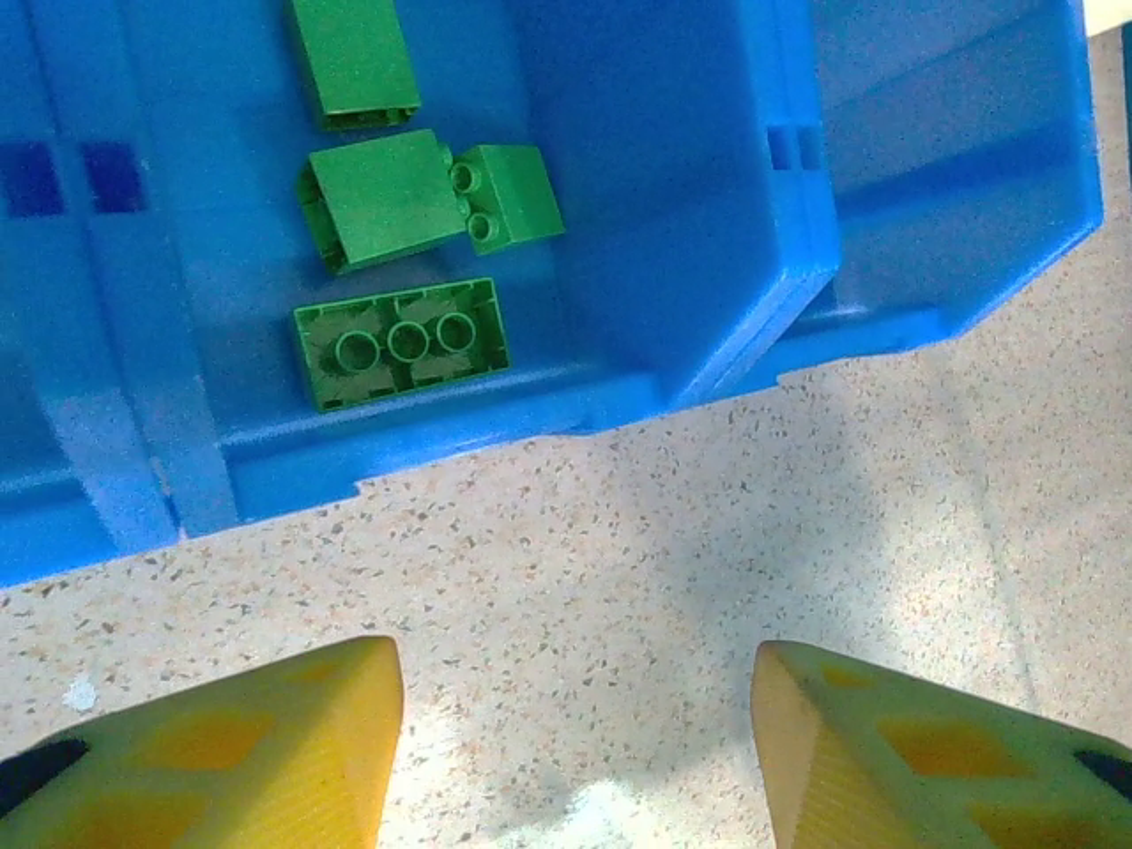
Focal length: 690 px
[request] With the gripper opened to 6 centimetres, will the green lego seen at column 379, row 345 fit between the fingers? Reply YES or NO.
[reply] YES
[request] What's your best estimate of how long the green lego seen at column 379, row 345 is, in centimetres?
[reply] 6.4 centimetres
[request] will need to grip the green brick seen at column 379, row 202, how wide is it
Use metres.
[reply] 0.033 metres
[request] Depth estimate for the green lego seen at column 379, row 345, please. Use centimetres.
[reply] 21.5 centimetres
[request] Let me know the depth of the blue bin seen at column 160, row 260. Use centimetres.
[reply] 10.7 centimetres
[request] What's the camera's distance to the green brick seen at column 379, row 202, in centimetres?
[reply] 19.9 centimetres
